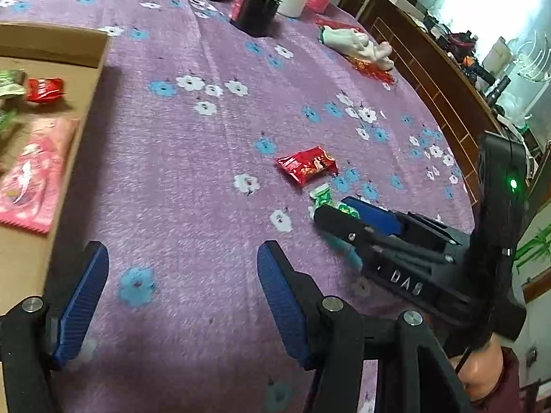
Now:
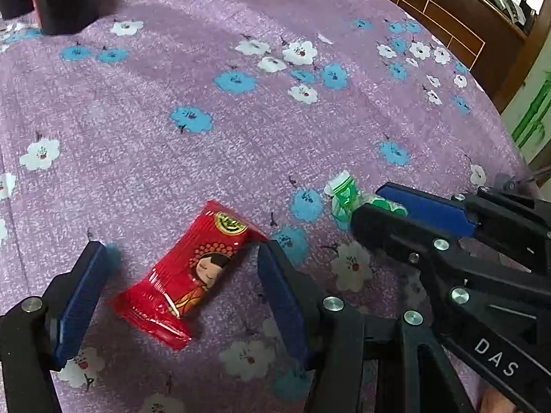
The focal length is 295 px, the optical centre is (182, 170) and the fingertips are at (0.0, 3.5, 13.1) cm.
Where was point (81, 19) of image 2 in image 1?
[258, 31]
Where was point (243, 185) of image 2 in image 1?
[329, 151]
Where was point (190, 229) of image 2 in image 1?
[309, 150]
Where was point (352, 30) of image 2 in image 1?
[400, 120]
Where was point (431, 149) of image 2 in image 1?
[418, 194]
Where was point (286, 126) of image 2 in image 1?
[351, 141]
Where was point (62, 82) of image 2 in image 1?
[247, 60]
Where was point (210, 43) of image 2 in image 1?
[325, 85]
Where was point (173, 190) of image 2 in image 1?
[301, 136]
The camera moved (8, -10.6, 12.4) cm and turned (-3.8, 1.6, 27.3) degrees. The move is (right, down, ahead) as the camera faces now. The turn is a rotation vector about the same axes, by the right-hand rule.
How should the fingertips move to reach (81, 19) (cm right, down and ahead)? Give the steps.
Same point in image 1: (258, 31)
Lens distortion: too large to triangulate
Estimated depth ≈ 21.8 cm
Right of the camera ≈ -8.7 cm
Down from the camera ≈ -12.9 cm
Offset = (right, down, depth) - fingertips = (-8.7, -12.9, 21.8) - (0.0, 3.5, 13.1) = (-8.7, -16.4, 8.7) cm
If I closed now, would that point be between the fingertips? no
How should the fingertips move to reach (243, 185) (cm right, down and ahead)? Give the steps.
Same point in image 1: (329, 151)
Lens distortion: too large to triangulate
Estimated depth ≈ 14.1 cm
Right of the camera = (x - centre x) · depth / focal length = (243 - 182) · 14.1 / 295 = 2.9 cm
Down from the camera = (y - centre y) · depth / focal length = (185 - 170) · 14.1 / 295 = 0.7 cm
Offset = (right, down, depth) - fingertips = (2.9, 0.7, 14.1) - (0.0, 3.5, 13.1) = (2.9, -2.8, 1.0) cm
If I closed now, would that point be between the fingertips? no
